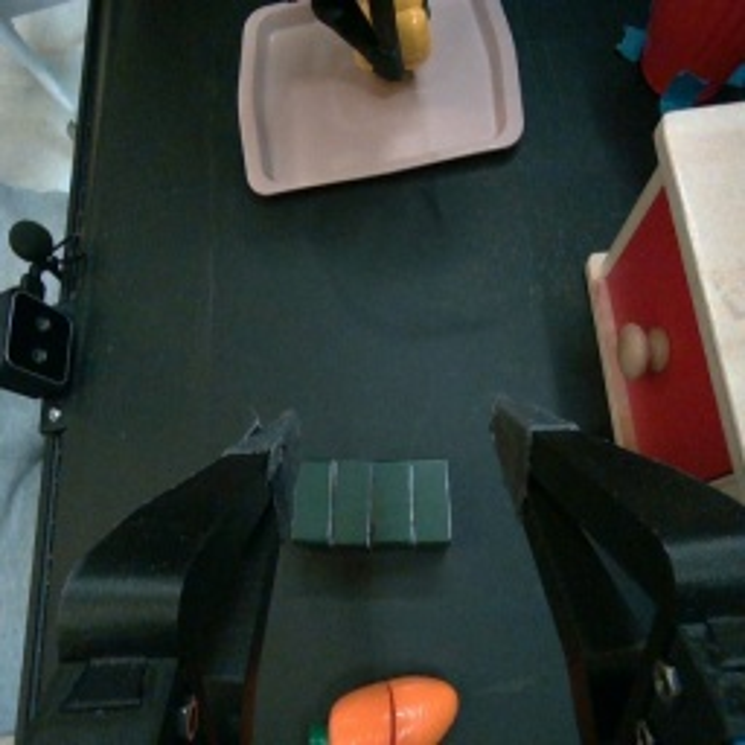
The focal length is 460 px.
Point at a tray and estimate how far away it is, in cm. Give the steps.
Position in the image: (309, 114)
Endpoints: (240, 104), (515, 69)
Size in pixels = √((515 − 240)² + (104 − 69)²) = 277 px
True size ≈ 22.5 cm
Distance from the camera = focal length × true size / size in pixels = 460 × 22.5 / 277 = 37.4 cm
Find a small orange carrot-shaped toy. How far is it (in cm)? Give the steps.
Position in the image: (414, 711)
Endpoints: (333, 710), (455, 710)
Size in pixels = 455 − 333 = 122 px
True size ≈ 6.3 cm
Distance from the camera = focal length × true size / size in pixels = 460 × 6.3 / 122 = 23.8 cm
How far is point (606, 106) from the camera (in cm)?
36.4
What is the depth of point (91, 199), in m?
0.369
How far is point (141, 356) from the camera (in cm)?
32.6
